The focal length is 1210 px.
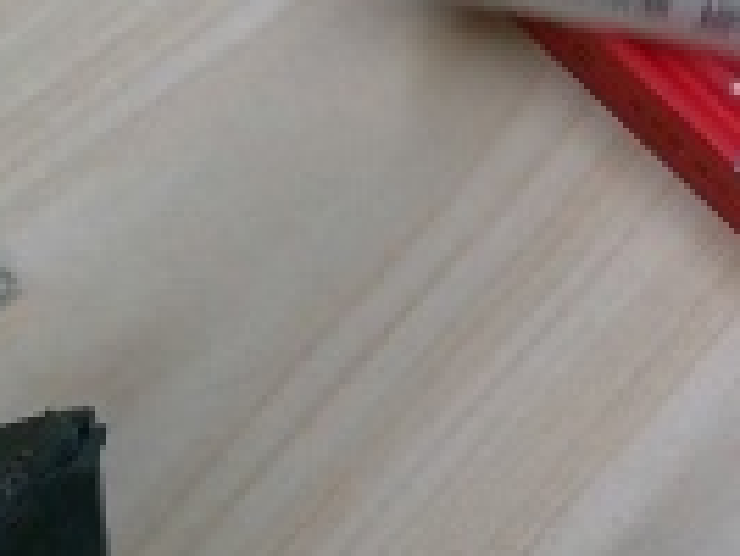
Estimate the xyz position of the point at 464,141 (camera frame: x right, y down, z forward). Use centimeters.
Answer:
(1.3, -1.8, 16.8)

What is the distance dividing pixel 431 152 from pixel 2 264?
0.187 ft

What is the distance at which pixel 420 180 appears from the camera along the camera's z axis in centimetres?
16.5

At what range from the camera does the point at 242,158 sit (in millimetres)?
164

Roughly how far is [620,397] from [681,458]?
11 millimetres

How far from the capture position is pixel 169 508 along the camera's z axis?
0.14 m

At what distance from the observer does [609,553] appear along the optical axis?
14.7 cm

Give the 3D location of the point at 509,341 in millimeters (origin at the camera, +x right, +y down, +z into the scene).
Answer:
(18, 9, 157)

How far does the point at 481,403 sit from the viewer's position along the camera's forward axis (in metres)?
0.15

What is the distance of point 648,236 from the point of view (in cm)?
16.4

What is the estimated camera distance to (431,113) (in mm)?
169

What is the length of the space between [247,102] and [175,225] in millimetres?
20

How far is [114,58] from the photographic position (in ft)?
0.55

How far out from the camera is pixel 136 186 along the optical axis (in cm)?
16.2

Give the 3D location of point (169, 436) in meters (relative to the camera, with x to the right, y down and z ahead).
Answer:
(-0.024, 0.020, 0.149)

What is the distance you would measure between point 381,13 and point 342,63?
1.0 centimetres

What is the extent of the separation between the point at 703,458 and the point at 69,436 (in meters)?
0.09

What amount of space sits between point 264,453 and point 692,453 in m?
0.06
